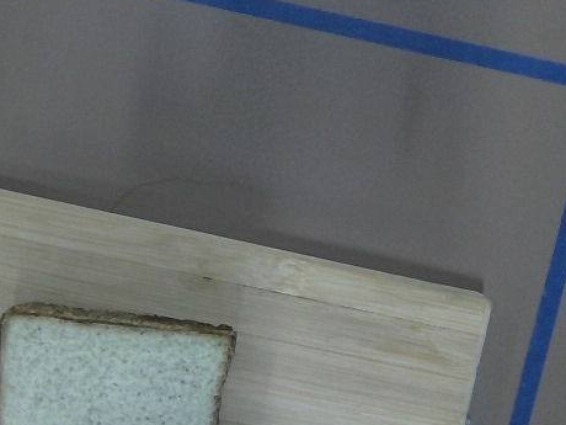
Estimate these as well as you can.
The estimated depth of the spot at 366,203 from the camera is 11.5 inches.
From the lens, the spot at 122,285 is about 10.8 inches away.
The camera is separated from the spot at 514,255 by 11.6 inches.
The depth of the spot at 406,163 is 11.4 inches.
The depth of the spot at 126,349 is 10.4 inches.
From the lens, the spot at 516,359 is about 11.9 inches away.
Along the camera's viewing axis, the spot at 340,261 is 11.5 inches out.
